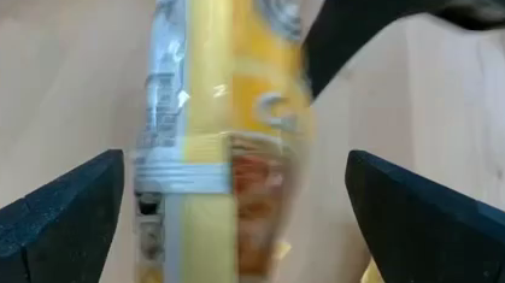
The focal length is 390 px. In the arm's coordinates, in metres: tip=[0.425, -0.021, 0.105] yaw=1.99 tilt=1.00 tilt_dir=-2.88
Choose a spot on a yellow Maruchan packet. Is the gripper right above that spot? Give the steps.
Yellow Maruchan packet: at (227, 94)
Spot straight below the gripper: (165, 259)
Error right in the image ≈ -0.006 m (measured parallel to the ground, though from here the point appears right of the landing spot)
Error up in the image ≈ 0.013 m
Image right, in the arm's axes = (cos(yaw), sin(yaw)) = (cos(1.99), sin(1.99)) = (-0.407, 0.913)
Image up, in the arm's axes = (-sin(yaw), cos(yaw)) = (-0.913, -0.407)
Move = error right × image right + error up × image up = -0.006 × (-0.407, 0.913) + 0.013 × (-0.913, -0.407) = (-0.009, -0.011) m
New position = tip + move = (0.425, -0.021) + (-0.009, -0.011) = (0.416, -0.032) m
Length of the move = √((-0.009)² + (-0.011)²) = 0.014 m
Lined up (within 0.02 m)? 0.014 < 0.02, so yes
